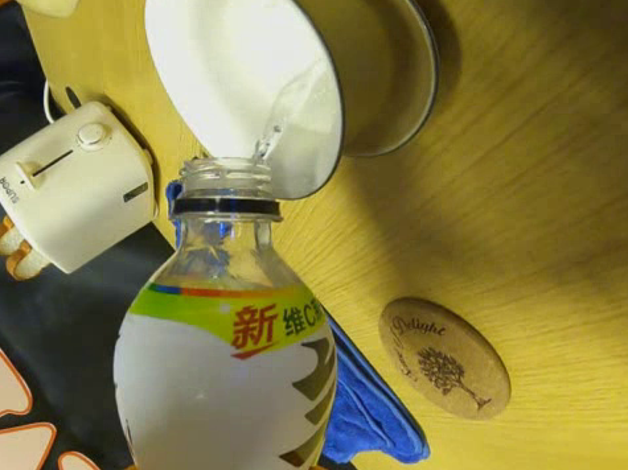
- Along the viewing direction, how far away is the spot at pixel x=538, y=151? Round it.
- It's about 13 centimeters away.
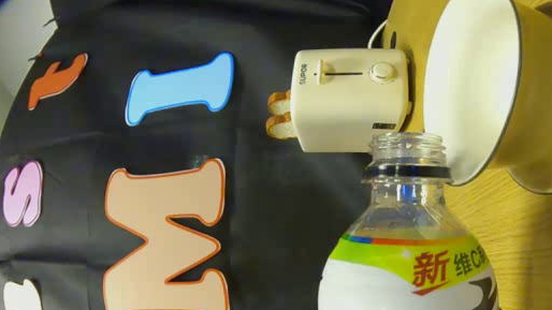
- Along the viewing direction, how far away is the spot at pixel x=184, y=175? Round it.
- It's about 78 centimeters away.
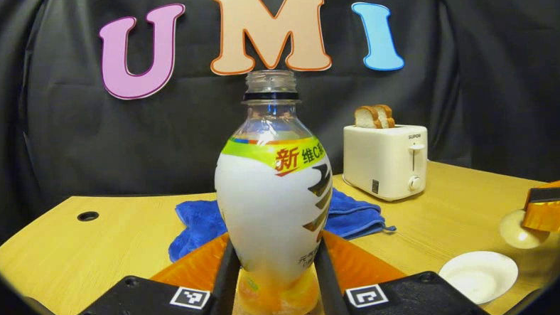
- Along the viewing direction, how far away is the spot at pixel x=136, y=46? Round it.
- It's about 48 centimeters away.
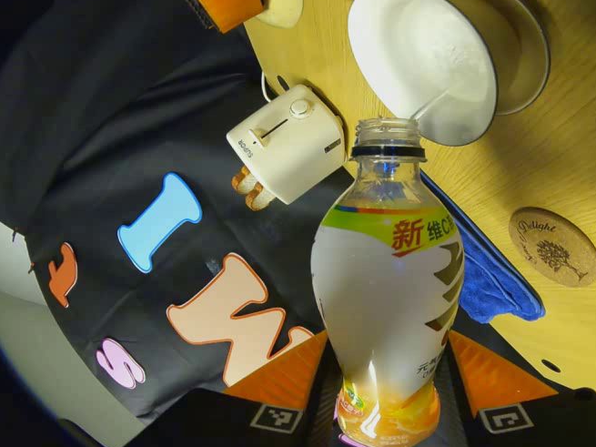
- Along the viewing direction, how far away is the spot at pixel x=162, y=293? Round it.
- It's about 76 centimeters away.
